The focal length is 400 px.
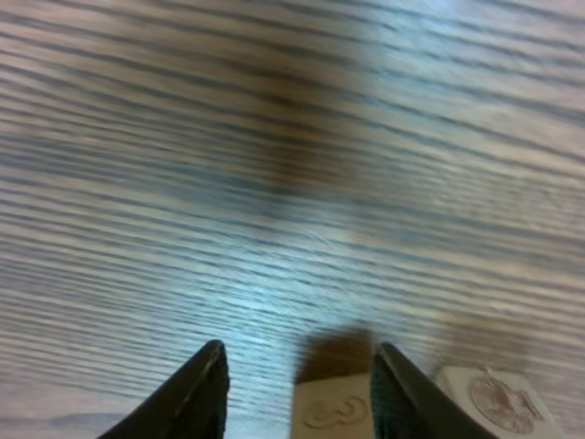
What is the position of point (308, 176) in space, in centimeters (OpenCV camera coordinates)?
(0.5, -1.2, 11.2)

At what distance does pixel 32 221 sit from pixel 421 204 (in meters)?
0.117

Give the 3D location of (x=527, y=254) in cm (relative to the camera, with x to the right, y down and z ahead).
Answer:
(7.1, 1.0, 11.8)

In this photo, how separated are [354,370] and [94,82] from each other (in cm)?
12.0

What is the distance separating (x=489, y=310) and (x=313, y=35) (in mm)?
98

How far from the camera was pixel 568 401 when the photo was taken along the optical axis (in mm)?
137

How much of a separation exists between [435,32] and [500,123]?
0.030 metres

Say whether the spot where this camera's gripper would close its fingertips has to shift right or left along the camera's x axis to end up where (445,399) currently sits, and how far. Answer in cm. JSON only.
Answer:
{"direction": "right", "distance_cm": 2.4}

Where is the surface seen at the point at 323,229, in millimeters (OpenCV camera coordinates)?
(9, 3, 118)

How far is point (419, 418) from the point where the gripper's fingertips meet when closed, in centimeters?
3.9

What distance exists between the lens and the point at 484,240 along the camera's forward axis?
4.60 inches

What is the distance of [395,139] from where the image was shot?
10.8 cm

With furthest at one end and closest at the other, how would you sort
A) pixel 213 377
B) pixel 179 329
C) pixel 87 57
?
pixel 179 329 → pixel 87 57 → pixel 213 377

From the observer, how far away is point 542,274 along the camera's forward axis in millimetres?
120

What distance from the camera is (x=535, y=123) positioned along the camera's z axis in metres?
0.104

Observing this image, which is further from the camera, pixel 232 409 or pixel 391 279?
pixel 232 409

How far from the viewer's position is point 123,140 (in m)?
0.111

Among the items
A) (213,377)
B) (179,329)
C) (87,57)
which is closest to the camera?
(213,377)

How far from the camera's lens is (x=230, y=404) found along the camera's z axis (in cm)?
14.4

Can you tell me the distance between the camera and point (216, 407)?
0.085m

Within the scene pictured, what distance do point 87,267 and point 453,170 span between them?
0.116 m

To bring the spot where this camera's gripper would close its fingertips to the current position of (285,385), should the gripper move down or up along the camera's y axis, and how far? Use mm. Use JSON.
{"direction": "down", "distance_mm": 25}

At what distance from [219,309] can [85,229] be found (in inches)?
1.90

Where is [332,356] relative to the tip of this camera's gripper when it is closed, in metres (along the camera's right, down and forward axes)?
(0.013, 0.012, 0.040)

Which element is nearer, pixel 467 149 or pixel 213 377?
pixel 213 377

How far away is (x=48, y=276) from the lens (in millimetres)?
128

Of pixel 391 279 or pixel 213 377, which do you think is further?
pixel 391 279
